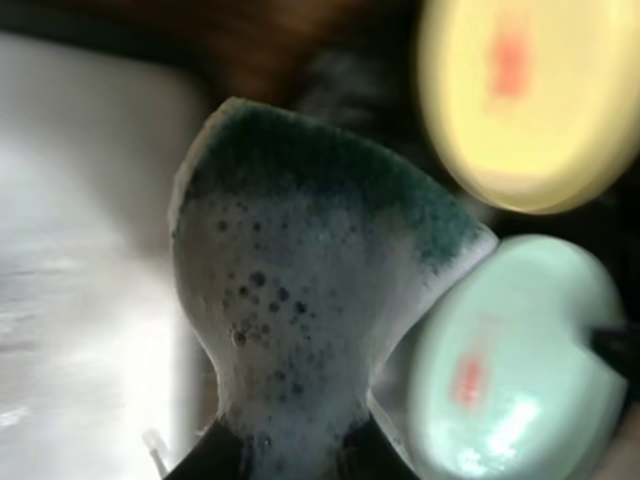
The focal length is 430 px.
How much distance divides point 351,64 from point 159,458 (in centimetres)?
22.2

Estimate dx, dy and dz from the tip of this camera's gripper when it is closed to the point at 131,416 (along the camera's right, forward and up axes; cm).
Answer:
(-7.8, 9.3, -4.5)

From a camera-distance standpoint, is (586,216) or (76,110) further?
(586,216)

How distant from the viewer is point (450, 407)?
0.283m

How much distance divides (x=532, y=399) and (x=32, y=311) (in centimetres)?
32.4

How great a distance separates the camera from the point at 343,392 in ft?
0.240

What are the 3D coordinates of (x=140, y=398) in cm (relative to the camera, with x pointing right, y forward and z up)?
(-8.1, 19.0, -7.1)

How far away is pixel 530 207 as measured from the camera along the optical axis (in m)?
0.301

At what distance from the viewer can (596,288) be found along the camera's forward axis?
0.338 m

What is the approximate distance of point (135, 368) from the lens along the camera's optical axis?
18.8 cm

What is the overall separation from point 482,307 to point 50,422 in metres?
0.251

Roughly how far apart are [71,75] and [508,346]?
30.3cm

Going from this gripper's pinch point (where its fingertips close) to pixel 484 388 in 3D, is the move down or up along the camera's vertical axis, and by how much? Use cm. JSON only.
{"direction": "down", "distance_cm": 6.7}

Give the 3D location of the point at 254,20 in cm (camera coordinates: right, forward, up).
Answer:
(-3.3, 21.0, 10.8)

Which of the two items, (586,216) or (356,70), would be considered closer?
(356,70)

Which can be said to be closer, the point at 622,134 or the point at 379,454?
the point at 379,454

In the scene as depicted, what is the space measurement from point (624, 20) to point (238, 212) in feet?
1.194

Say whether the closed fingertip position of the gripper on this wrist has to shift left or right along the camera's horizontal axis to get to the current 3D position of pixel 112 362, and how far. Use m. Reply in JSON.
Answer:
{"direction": "left", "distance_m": 0.084}

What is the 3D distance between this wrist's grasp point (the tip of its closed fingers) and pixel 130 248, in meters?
0.121

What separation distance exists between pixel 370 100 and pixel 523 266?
6.19 inches

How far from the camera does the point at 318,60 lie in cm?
22.9

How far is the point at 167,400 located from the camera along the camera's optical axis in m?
0.195

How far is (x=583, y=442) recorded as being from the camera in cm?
35.1

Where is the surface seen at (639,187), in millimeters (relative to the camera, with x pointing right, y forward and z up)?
(263, 371, 44)

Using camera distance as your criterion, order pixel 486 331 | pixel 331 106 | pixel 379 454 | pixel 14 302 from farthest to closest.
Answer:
pixel 486 331 > pixel 331 106 > pixel 14 302 > pixel 379 454

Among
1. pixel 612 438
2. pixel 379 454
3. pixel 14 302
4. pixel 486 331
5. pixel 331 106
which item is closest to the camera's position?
pixel 379 454

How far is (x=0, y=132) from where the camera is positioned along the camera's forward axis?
16.1 centimetres
